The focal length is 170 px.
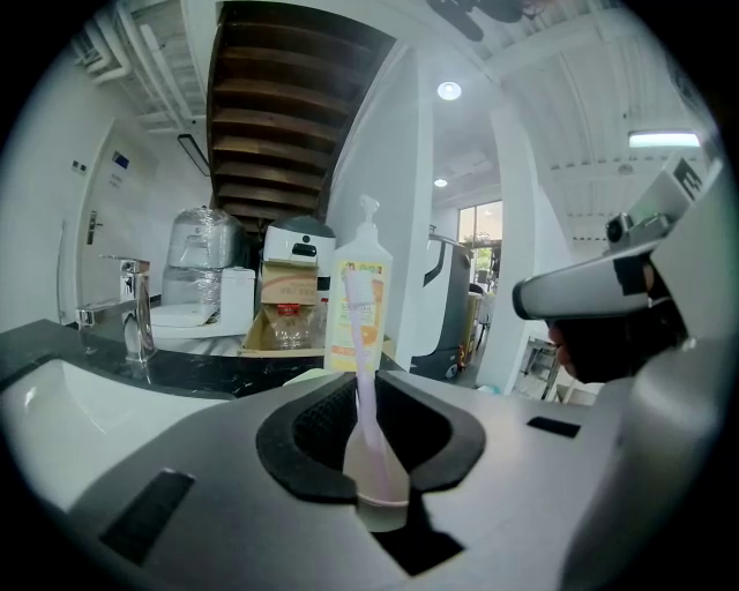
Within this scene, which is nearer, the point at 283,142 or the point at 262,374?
the point at 262,374

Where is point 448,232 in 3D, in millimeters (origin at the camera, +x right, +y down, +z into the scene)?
(2876, -2181, 5810)

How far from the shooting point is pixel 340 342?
0.28m

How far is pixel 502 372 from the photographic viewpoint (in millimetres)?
1001

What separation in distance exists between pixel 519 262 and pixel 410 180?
0.91 m

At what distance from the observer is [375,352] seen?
27.9 centimetres

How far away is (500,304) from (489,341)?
0.29 meters

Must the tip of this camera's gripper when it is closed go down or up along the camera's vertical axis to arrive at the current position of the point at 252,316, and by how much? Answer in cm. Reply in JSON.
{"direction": "down", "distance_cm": 7.4}

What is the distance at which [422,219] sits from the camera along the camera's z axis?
67.3 cm

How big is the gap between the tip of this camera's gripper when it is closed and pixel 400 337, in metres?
0.61

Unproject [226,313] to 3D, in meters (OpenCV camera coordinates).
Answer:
(-0.717, 0.106, 0.730)

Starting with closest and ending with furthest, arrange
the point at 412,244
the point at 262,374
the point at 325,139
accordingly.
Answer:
the point at 262,374 → the point at 412,244 → the point at 325,139

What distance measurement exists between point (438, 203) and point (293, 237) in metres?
5.97

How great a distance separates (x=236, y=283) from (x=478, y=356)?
2.27 metres

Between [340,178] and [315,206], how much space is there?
0.46 meters

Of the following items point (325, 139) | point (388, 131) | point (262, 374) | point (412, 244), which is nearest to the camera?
point (262, 374)

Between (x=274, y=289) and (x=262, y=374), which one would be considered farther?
(x=274, y=289)

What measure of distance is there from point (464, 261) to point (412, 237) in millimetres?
732

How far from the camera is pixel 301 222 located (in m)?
1.12

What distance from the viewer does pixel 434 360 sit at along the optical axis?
1125 millimetres

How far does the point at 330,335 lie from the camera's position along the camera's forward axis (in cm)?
27.9

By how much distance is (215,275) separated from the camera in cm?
98.3

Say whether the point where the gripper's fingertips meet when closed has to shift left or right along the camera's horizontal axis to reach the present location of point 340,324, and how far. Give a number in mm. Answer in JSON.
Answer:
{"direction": "left", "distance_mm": 55}

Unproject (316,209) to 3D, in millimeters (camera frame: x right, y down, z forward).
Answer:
(-661, -1052, 2027)

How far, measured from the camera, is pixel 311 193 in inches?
74.12

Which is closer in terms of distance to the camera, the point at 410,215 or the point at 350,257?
the point at 350,257

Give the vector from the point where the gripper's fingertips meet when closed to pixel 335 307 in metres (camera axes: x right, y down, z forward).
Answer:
(-0.062, -0.029, 0.164)
